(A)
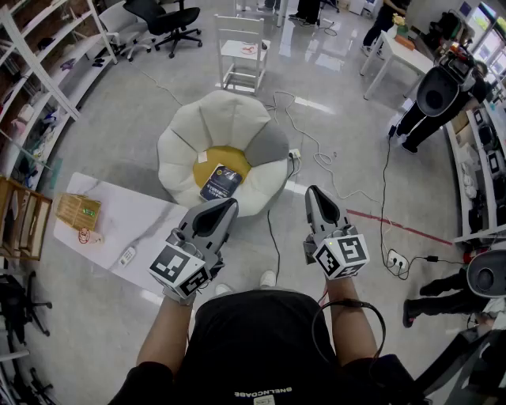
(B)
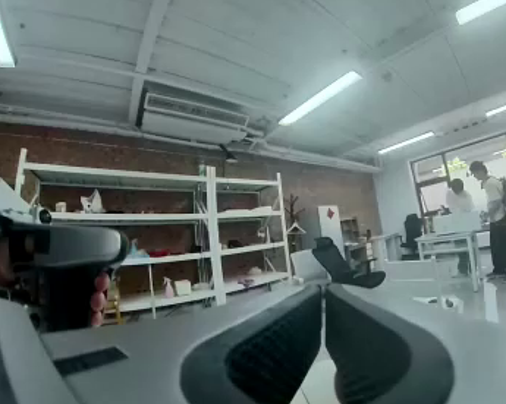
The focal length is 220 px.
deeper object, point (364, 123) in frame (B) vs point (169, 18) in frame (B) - Point (364, 123) in frame (B).
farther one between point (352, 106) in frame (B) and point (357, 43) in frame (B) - Point (352, 106) in frame (B).
